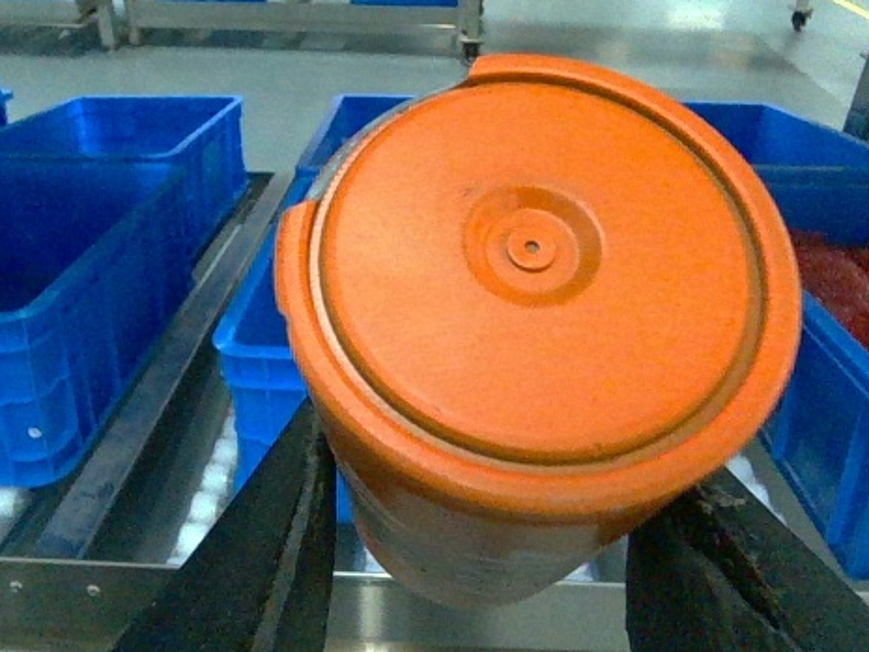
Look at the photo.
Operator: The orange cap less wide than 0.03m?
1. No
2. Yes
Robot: 1
